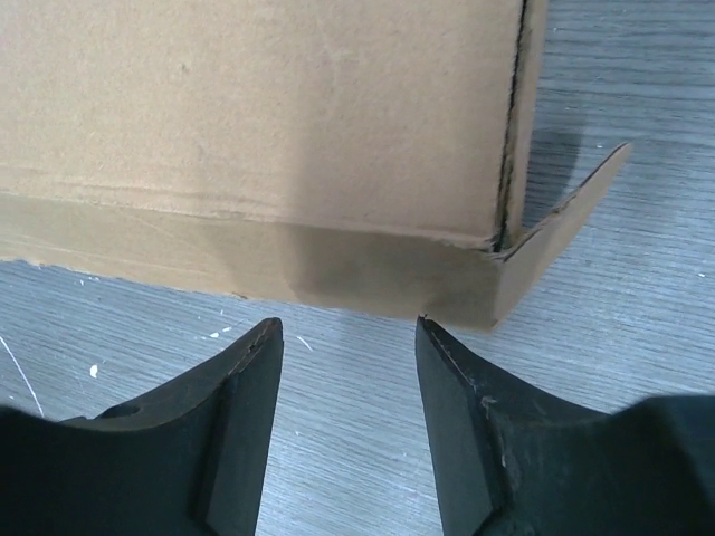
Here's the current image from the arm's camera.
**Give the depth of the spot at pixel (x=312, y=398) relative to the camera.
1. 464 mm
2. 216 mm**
2. 216 mm

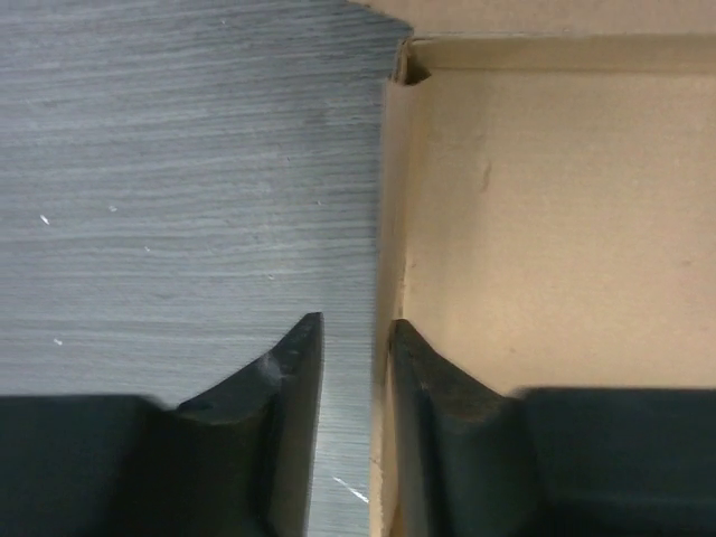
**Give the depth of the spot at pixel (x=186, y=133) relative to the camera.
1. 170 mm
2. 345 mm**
1. 170 mm

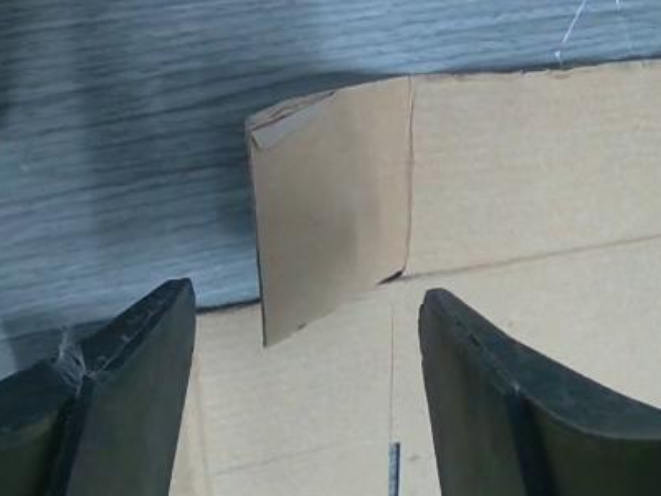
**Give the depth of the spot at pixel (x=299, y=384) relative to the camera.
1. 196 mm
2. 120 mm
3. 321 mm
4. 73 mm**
1. 196 mm

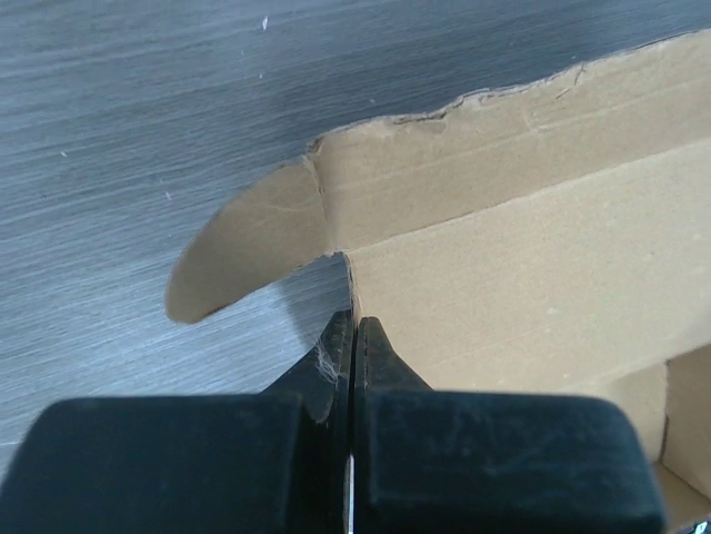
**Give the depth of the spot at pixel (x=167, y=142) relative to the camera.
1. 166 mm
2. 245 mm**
2. 245 mm

